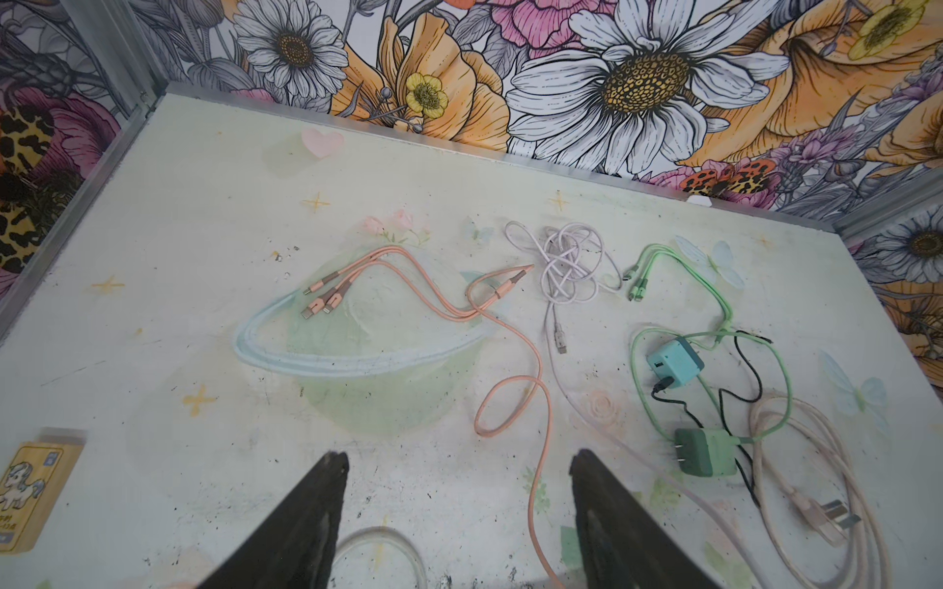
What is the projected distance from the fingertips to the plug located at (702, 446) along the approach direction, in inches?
~6.4 in
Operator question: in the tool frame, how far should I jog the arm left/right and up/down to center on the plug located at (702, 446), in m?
right 0.247 m, down 0.198 m
